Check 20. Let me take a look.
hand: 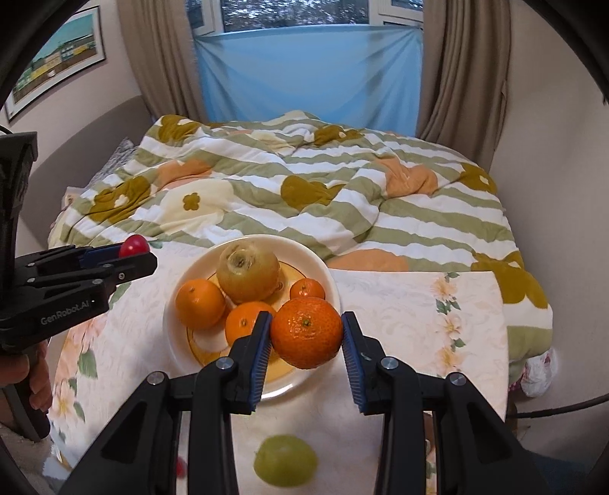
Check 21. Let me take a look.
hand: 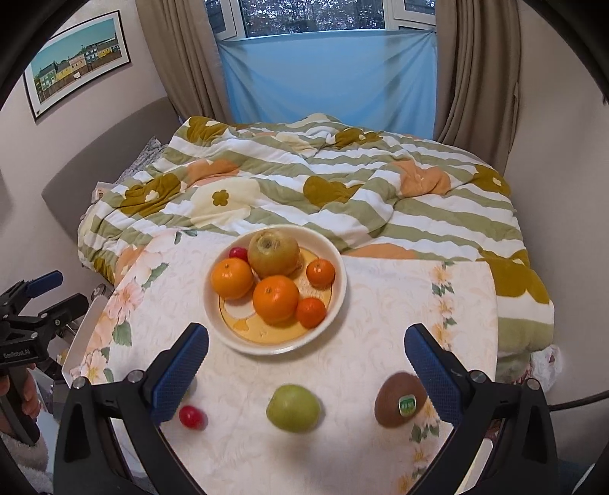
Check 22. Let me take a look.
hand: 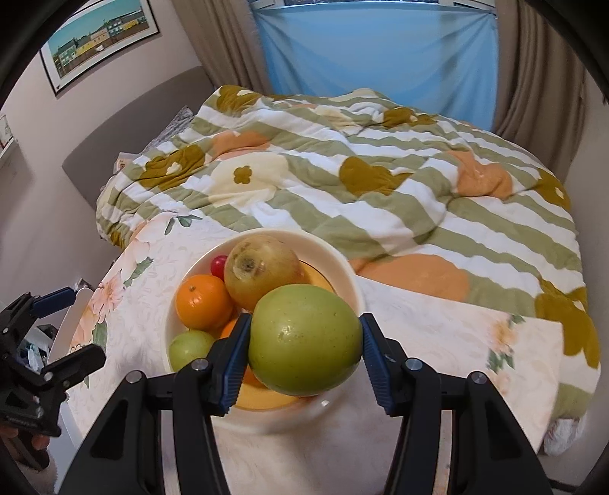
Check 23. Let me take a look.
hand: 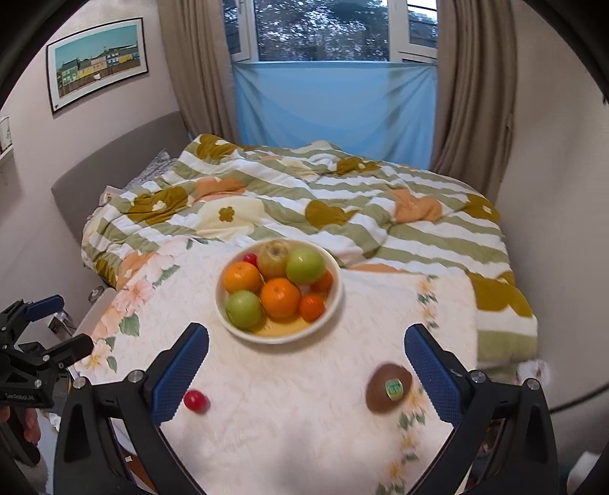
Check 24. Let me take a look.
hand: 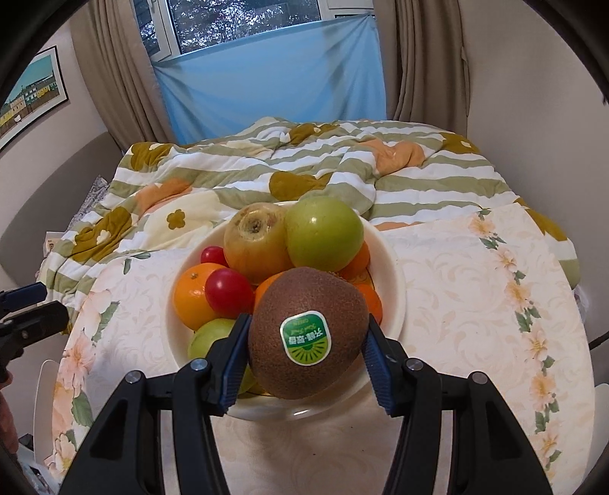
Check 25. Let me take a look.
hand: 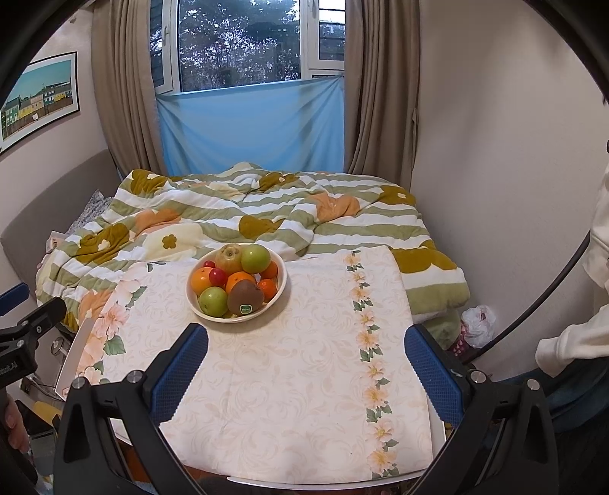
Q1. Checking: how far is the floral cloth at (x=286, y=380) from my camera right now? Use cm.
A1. Maybe 31.1 centimeters.

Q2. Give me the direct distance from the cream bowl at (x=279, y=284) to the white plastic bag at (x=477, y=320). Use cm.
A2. The distance is about 70.5 centimeters.

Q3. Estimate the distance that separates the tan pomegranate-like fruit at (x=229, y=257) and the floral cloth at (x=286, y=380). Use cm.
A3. ~24.5 centimeters

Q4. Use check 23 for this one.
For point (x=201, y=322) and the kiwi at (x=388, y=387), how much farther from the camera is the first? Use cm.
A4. Around 12.1 centimeters, I think.

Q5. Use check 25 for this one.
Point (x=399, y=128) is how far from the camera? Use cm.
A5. Estimated at 120.2 centimeters.

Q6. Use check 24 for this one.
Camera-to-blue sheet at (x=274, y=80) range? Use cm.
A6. About 102.4 centimeters from the camera.

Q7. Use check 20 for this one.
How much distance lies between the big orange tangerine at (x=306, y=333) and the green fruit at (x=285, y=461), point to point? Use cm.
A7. About 13.5 centimeters apart.

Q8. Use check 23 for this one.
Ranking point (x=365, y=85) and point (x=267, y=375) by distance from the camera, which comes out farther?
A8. Point (x=365, y=85) lies farther out.

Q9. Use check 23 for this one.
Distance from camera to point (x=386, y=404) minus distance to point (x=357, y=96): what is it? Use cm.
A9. I'd say -92.4 centimeters.

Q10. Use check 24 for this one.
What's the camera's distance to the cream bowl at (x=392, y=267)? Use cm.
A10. Close to 16.8 centimeters.

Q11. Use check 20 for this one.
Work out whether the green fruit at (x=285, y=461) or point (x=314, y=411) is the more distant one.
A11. Point (x=314, y=411) is farther.

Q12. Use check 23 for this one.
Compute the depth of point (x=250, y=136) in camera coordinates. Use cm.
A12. Close to 154.8 centimeters.

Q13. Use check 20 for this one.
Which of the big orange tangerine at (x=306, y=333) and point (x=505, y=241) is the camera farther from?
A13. Point (x=505, y=241), it's more distant.

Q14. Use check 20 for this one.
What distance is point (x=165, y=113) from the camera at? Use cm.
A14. About 111.0 centimeters from the camera.

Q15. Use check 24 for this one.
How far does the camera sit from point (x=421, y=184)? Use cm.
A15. It's 59.4 centimeters away.

